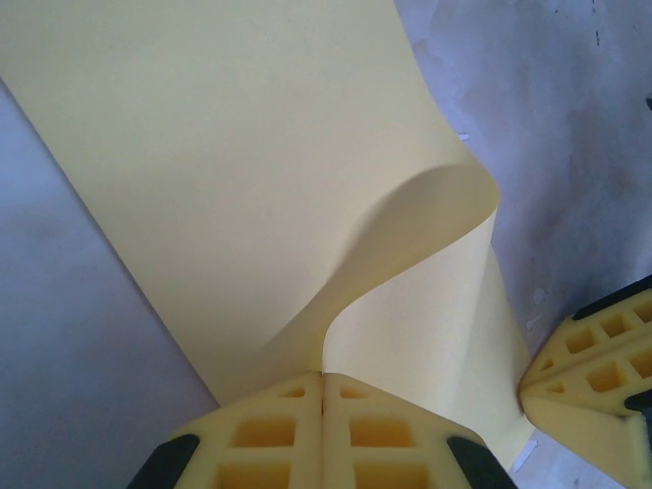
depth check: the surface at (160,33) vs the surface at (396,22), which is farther the surface at (396,22)
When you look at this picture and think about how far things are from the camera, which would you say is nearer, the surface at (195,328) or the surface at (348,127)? the surface at (195,328)
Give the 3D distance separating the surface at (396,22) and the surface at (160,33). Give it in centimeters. 6.9 centimetres
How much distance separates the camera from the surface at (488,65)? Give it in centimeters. 13.8 centimetres
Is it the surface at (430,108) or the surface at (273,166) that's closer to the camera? the surface at (273,166)
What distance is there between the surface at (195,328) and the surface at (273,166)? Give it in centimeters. 4.1 centimetres
